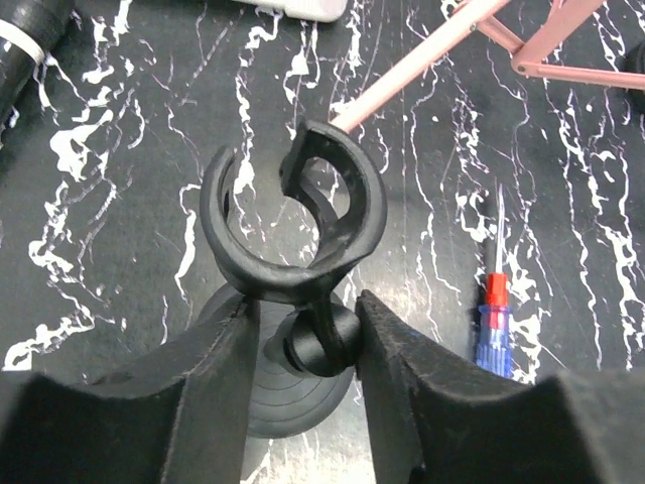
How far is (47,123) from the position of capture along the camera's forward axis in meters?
0.31

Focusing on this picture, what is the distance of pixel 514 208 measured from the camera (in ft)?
1.19

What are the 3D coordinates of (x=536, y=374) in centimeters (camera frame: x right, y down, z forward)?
(16.3, 10.1, 33.1)

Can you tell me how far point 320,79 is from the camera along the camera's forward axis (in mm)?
360

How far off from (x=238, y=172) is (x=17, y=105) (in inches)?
6.54

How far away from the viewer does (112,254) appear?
29.6cm

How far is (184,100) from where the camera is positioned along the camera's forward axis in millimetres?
334

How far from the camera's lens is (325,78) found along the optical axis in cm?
36.1

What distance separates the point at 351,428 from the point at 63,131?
294mm

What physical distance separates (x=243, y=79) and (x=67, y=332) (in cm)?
22.6

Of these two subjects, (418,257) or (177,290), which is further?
(418,257)

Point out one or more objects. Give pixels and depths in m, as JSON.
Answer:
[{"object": "C-shaped clip", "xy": [291, 217], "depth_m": 0.327}]

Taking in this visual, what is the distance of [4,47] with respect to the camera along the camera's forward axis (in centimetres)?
28.9

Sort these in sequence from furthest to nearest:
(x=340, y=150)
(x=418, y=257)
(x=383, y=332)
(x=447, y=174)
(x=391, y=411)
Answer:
(x=447, y=174)
(x=418, y=257)
(x=340, y=150)
(x=383, y=332)
(x=391, y=411)

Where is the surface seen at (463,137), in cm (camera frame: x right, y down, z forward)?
(11.9, -8.8, 37.1)

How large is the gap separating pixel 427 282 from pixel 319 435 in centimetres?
13.5

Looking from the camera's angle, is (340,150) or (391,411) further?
(340,150)

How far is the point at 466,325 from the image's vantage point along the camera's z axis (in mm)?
331
